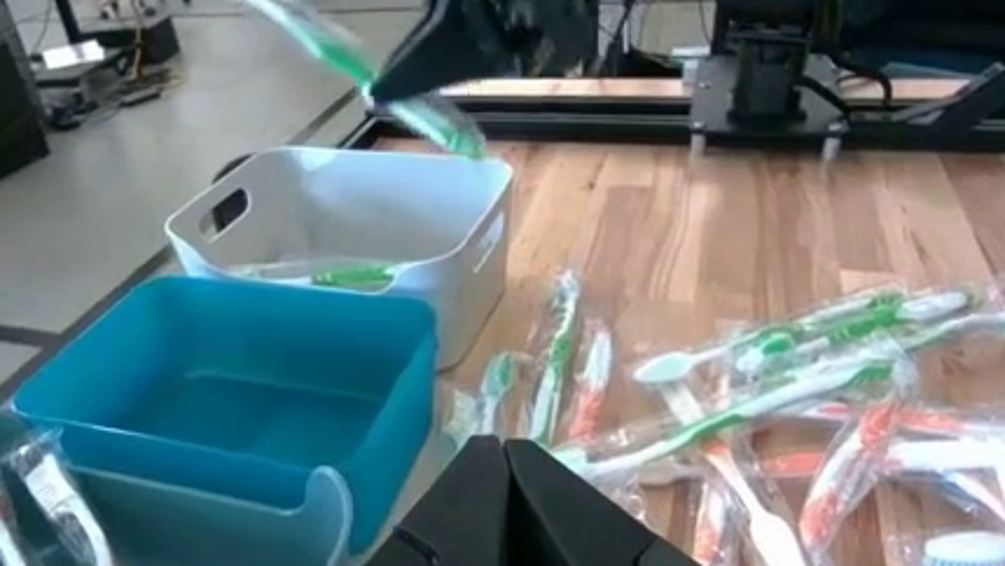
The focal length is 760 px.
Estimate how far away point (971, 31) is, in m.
1.884
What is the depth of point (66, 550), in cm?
35.1
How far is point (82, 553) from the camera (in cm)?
32.0
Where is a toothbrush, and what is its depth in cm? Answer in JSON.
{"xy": [566, 286], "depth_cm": 50.6}
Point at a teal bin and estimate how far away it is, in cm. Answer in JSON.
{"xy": [234, 382], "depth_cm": 47.8}
